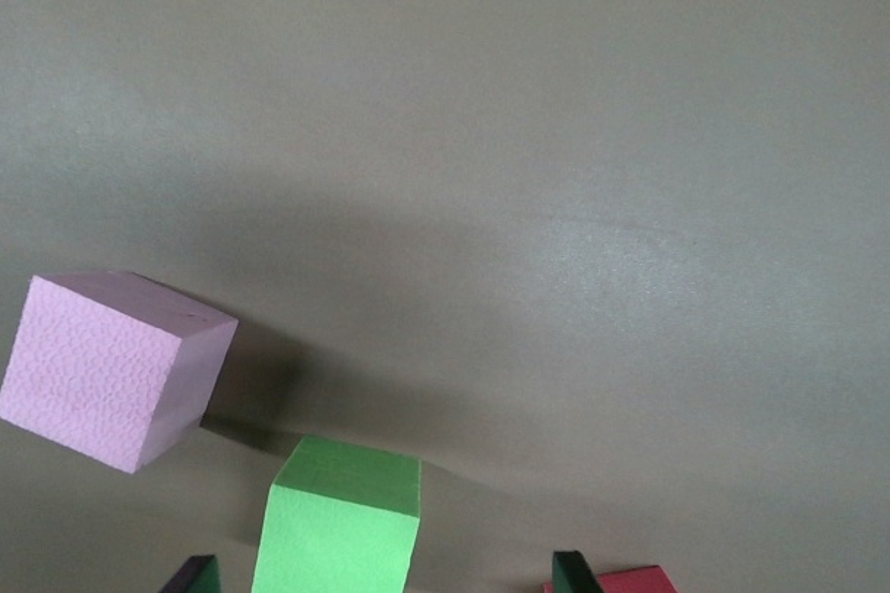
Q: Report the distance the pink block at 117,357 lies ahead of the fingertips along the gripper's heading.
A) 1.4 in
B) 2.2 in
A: B
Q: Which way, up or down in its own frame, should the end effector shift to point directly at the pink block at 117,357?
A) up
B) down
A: A
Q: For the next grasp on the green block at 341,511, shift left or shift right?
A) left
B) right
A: A
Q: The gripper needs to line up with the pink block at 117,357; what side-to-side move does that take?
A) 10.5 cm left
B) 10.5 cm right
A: A
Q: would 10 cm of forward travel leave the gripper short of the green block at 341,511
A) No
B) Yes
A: A
